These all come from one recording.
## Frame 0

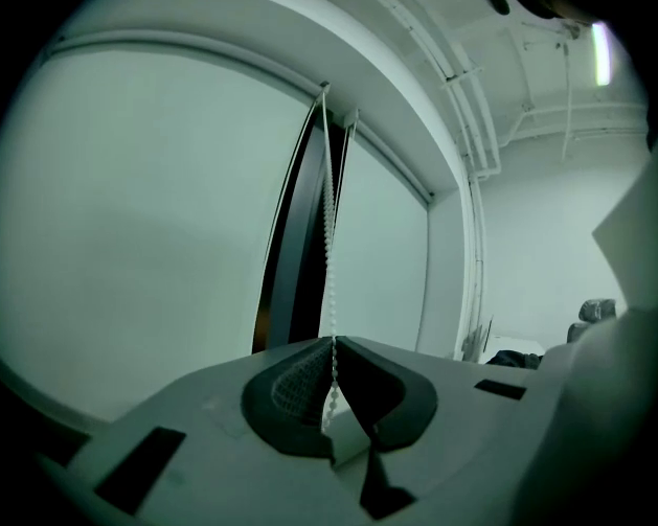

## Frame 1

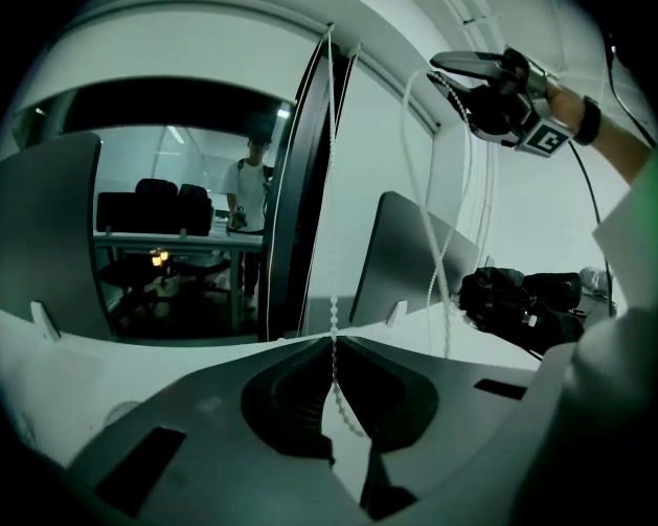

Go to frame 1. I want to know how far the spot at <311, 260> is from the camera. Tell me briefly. Roughly 21.3 in from the viewpoint.
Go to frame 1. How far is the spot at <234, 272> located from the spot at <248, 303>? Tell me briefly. They're about 27.6 in apart.
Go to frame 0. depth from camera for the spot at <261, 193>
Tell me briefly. It's 12.3 in away.
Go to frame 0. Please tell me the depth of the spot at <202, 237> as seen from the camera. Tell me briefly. Looks like 9.7 in.
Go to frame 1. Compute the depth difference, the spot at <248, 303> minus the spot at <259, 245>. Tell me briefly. Looks like 21.6 in.
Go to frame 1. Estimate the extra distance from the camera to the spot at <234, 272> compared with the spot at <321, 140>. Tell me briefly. Just about 21.4 in.
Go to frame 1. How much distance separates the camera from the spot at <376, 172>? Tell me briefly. 23.0 in, roughly.
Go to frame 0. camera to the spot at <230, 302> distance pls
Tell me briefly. It's about 10.9 in away.
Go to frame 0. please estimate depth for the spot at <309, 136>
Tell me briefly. I'd say 16.3 in.
